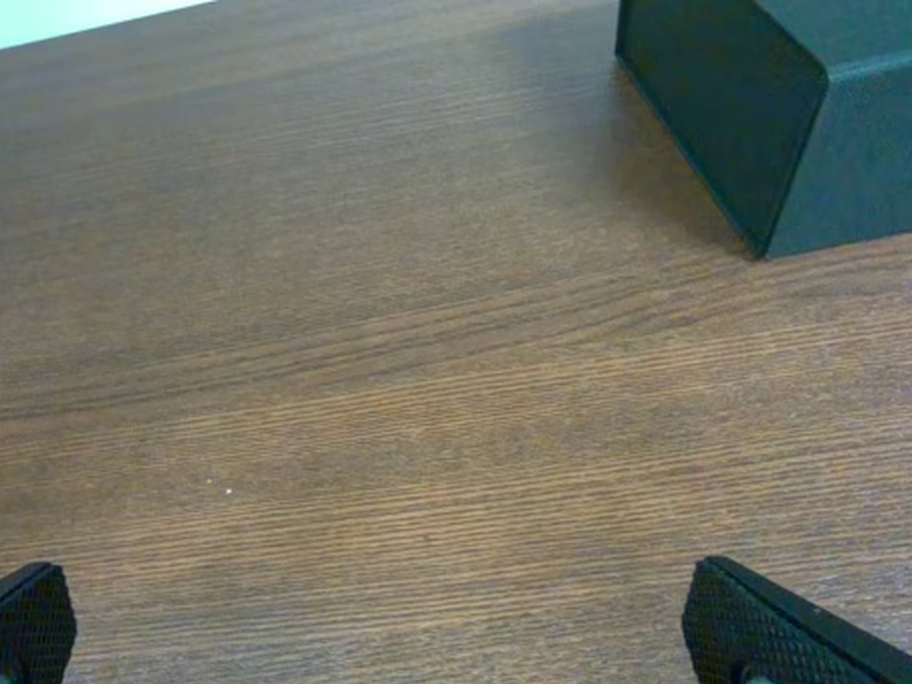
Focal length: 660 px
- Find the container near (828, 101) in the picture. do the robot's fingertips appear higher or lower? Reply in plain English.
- The robot's fingertips are lower in the picture.
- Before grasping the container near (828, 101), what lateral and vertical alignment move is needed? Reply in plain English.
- Lining the jaws up with the container near (828, 101) requires a translation of 148mm right and 56mm up.
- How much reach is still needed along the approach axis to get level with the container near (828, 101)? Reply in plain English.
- The remaining forward travel before the fingers are even with the container near (828, 101) is 160mm.
